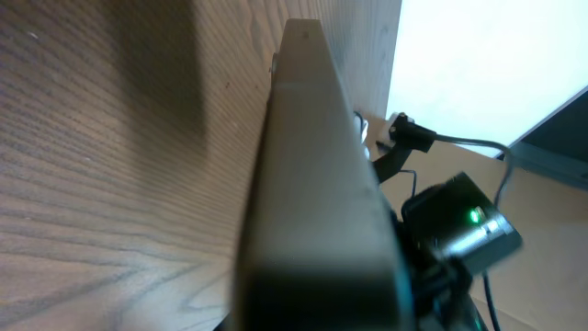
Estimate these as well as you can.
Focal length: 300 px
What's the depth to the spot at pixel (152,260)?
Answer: The z-distance from the camera to the spot at pixel (152,260) is 226 mm.
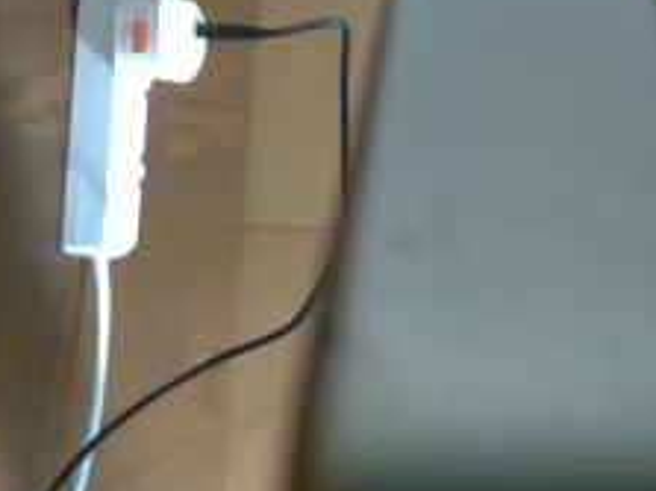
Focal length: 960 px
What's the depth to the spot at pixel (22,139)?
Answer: The z-distance from the camera to the spot at pixel (22,139) is 509 mm.
